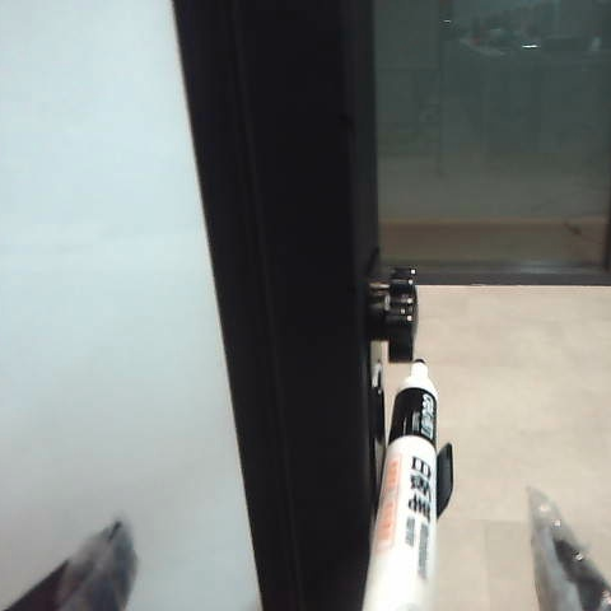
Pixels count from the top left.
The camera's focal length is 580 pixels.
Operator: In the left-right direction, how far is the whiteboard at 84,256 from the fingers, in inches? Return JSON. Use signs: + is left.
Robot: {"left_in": 2.6}
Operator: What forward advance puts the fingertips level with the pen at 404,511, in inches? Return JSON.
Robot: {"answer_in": 1.4}
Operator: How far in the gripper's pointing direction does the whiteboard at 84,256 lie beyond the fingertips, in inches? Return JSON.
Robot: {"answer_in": 2.4}
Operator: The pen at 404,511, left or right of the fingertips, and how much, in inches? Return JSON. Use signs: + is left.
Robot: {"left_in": -0.5}
